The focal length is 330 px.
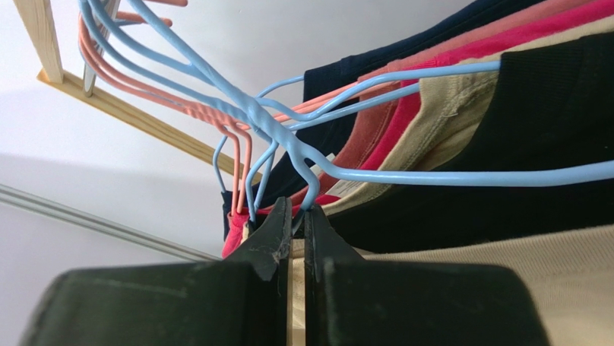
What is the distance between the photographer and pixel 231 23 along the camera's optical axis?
0.46 metres

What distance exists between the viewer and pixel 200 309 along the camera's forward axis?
0.103 feet

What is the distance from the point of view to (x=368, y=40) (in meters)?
0.48

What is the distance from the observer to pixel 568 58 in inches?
4.95

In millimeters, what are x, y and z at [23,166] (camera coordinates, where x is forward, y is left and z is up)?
(732, 647, 16)

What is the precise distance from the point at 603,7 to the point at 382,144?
115mm

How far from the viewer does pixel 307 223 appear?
4.41 inches

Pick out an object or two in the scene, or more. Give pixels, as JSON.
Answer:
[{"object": "blue hanger", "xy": [439, 176]}]

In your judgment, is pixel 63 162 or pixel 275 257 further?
pixel 63 162

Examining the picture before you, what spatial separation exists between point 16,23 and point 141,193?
44.2 cm

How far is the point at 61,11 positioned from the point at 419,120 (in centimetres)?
55.1

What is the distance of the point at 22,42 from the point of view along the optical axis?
49.5 cm

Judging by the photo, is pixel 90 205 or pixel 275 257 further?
pixel 90 205

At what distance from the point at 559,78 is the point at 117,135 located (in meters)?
0.71

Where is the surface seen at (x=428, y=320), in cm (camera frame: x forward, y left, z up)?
(3.1, -1.2, -1.4)

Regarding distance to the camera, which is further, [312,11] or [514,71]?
[312,11]

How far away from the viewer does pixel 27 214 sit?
2.679 ft

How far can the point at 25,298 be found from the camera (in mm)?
756
